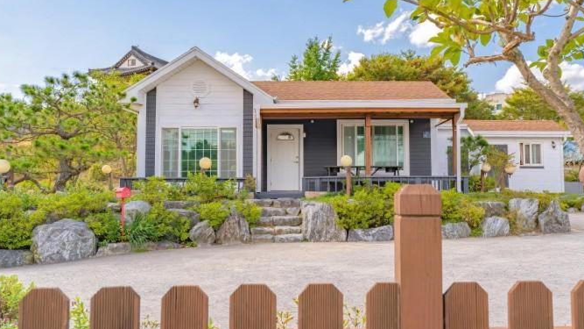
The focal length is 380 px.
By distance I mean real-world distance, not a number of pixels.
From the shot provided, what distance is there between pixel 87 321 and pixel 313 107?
9321 mm

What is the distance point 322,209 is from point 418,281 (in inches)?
276

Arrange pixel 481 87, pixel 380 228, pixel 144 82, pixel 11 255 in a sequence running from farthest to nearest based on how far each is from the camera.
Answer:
pixel 481 87 → pixel 144 82 → pixel 380 228 → pixel 11 255

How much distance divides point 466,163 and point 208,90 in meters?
9.53

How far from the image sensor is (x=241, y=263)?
220 inches

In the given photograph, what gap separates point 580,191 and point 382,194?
15418 millimetres

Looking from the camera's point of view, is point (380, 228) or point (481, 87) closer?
point (380, 228)

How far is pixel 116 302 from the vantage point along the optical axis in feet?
3.64

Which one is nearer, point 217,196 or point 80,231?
point 80,231

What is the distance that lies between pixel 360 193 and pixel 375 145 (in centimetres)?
449

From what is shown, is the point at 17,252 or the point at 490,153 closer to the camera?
the point at 17,252

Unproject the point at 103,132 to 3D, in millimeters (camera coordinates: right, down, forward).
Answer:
(-5430, -948, 11187)

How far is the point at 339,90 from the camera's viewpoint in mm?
14298

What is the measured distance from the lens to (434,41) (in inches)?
66.4

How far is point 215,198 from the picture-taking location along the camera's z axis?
29.5 ft

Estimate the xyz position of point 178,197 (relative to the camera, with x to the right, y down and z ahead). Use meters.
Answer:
(-2.64, 0.77, 8.98)

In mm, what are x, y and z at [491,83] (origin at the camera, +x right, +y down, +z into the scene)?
(14774, -5956, 26852)

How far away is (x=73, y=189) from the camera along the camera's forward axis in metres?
9.59

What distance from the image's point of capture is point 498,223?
8191mm

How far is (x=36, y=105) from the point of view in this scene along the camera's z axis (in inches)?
382

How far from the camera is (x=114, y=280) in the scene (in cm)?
484

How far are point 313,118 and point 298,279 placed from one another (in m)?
8.19

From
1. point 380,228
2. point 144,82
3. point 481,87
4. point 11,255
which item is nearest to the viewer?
point 11,255
